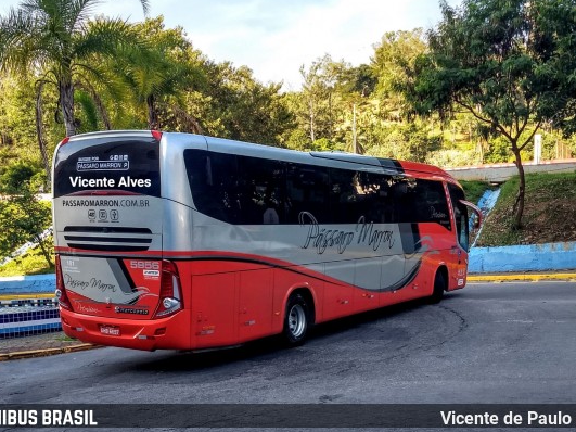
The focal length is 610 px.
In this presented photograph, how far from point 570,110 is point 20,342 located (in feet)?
65.8

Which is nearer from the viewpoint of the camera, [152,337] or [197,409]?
[197,409]

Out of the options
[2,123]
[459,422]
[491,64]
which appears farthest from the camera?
[2,123]

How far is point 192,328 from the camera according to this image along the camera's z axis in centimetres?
829

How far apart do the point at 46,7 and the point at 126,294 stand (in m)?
7.60

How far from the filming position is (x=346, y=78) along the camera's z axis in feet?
257

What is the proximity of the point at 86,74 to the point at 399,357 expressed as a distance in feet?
34.0

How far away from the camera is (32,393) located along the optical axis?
7.61 meters

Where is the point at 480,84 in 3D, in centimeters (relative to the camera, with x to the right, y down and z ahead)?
(741, -509, 2368)

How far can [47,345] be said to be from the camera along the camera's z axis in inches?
465

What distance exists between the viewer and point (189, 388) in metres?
7.70

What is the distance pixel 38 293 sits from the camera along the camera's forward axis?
26031 mm

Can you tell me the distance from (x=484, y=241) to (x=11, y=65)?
20.0m

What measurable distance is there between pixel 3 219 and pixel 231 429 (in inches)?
1032

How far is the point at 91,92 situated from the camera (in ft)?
53.5

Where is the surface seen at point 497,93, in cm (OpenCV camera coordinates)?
(791, -461, 2317)

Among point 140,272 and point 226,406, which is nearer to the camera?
point 226,406

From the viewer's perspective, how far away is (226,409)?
6535mm

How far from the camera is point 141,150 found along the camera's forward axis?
8.40m

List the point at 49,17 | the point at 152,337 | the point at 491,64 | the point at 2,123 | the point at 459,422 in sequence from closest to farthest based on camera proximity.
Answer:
1. the point at 459,422
2. the point at 152,337
3. the point at 49,17
4. the point at 491,64
5. the point at 2,123

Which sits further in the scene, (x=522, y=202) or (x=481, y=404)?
(x=522, y=202)

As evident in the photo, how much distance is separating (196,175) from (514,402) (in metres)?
4.89

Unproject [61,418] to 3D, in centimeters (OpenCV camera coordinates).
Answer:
(-238, 212, 638)
